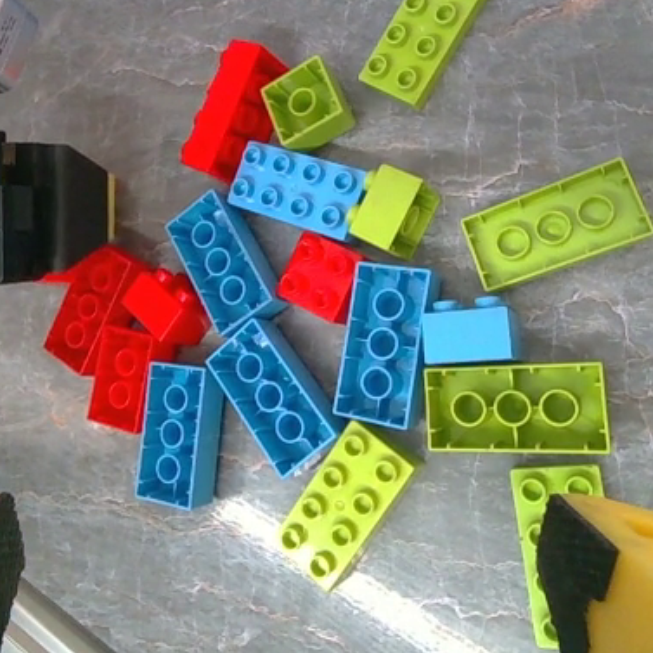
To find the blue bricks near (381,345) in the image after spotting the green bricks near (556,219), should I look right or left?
Left.
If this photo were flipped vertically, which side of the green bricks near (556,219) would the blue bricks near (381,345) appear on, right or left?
Left.
